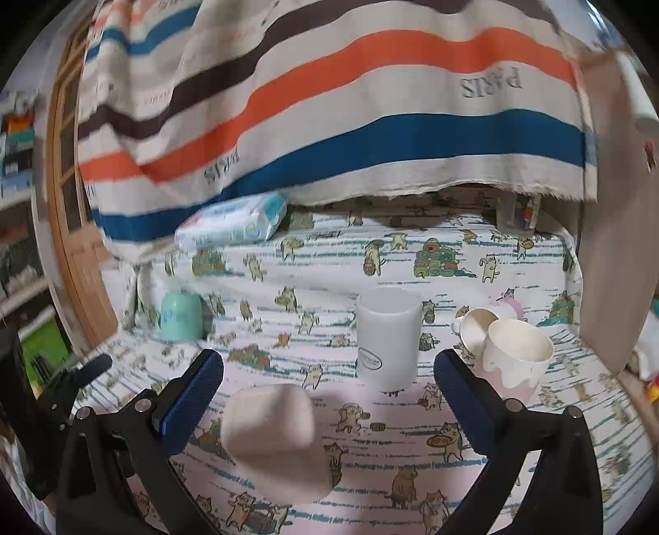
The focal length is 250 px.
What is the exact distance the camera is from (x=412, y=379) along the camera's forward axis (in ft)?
0.943

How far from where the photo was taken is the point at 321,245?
0.389 metres

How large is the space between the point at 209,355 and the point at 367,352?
0.686ft

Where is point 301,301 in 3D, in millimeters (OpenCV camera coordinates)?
(-49, 41, 436)

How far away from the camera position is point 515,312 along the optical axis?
317 millimetres

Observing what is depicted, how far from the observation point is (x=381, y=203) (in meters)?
0.494

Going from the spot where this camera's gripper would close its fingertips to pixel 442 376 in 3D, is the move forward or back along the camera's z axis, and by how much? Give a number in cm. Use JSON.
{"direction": "back", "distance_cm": 3.1}

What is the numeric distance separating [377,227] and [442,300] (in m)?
0.165

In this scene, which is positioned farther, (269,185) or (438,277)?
(269,185)

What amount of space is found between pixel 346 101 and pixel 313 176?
14.1 cm

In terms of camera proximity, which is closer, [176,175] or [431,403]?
[431,403]

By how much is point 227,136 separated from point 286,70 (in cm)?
18.3

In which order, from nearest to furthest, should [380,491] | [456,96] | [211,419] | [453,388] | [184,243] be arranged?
1. [453,388]
2. [380,491]
3. [211,419]
4. [456,96]
5. [184,243]

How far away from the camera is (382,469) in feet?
0.607

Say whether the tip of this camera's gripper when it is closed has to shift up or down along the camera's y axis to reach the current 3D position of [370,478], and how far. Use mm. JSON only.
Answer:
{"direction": "down", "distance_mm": 149}

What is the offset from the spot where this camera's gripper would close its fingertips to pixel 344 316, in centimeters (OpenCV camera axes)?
(2.4, 3.1, 30.9)

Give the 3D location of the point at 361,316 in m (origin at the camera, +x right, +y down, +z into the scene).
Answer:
(0.034, 0.042, 0.270)

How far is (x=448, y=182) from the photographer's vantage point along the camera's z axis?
32.2 cm

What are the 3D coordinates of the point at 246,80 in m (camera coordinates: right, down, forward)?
(-0.160, -0.382, 0.360)

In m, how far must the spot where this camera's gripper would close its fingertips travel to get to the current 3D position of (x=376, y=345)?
0.149

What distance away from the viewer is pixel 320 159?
381mm

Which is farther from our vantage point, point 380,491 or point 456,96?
point 456,96

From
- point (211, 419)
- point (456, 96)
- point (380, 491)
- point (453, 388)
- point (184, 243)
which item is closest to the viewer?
point (453, 388)

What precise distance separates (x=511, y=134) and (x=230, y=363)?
53.0 centimetres

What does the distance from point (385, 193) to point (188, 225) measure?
1.187 ft

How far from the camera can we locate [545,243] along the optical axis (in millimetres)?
320

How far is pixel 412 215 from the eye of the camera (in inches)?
17.34
